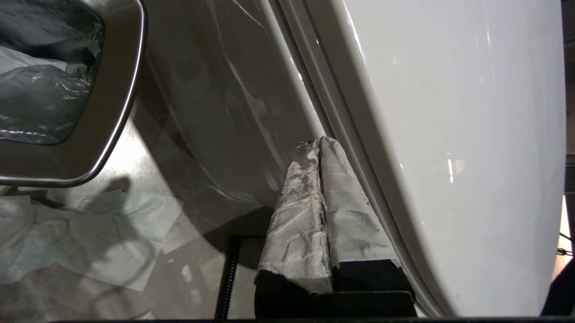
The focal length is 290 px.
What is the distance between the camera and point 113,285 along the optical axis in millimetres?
476

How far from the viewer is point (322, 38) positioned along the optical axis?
15.9 cm

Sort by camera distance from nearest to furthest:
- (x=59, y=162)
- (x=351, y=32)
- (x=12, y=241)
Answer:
(x=351, y=32) → (x=59, y=162) → (x=12, y=241)

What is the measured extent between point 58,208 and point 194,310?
28.5 centimetres

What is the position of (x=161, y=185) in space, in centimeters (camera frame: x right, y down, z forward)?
(-22.7, 3.6, 52.0)

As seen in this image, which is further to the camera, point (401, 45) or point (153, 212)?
point (153, 212)

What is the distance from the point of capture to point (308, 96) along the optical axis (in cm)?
17.1

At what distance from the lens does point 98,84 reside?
230mm

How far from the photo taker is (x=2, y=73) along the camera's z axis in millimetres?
263

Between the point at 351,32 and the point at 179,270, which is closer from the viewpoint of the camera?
the point at 351,32

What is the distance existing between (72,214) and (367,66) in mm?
480

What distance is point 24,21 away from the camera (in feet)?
0.823

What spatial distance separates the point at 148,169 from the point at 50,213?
15.0 cm

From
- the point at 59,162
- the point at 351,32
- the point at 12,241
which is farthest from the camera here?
the point at 12,241

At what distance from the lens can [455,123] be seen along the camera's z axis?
0.705 ft

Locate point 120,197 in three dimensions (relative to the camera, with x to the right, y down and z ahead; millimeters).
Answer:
(-280, 52, 483)

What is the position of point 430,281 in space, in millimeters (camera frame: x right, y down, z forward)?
(103, 83, 208)

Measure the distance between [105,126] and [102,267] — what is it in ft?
1.149

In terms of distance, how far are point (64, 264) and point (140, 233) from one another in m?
0.113

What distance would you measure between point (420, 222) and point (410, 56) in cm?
10.6

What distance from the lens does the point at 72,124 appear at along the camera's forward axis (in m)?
0.225

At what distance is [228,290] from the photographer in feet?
1.838

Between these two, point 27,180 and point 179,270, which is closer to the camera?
point 27,180
